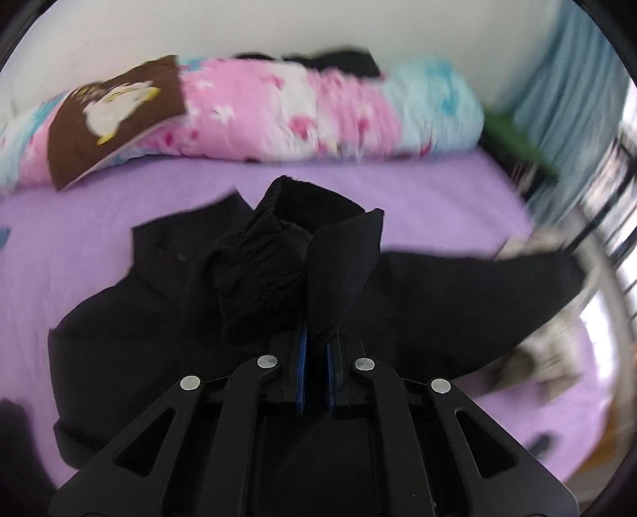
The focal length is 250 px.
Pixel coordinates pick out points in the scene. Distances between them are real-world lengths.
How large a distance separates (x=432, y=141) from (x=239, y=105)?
52.9cm

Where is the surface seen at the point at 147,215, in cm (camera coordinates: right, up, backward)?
(-31.0, 8.5, -37.3)

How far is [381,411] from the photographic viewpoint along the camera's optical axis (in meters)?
0.06

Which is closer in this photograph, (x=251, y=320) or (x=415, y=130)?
(x=251, y=320)

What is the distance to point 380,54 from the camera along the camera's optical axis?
665 mm

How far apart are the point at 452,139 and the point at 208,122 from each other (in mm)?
684

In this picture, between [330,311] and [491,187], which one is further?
[491,187]

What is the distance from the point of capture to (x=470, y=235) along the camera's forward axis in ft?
1.57

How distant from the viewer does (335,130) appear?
519 millimetres

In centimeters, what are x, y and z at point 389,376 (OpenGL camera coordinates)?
(2.4, -3.7, -7.0)

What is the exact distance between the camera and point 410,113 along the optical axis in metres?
0.55

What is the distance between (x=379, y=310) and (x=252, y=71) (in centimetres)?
64.0

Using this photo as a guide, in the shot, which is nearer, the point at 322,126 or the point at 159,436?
the point at 159,436

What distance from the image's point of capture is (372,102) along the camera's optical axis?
0.54m

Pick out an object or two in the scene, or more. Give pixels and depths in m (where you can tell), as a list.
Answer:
- pale grey furry garment (549, 358)
- blue curtain (565, 99)
- black jacket (418, 302): 0.308 m
- brown cushion (111, 119)
- bed (438, 191): 0.536 m

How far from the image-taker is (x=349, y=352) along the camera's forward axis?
86 mm

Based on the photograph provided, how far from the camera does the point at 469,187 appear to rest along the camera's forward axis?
58.1 cm

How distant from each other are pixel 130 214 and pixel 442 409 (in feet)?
1.69
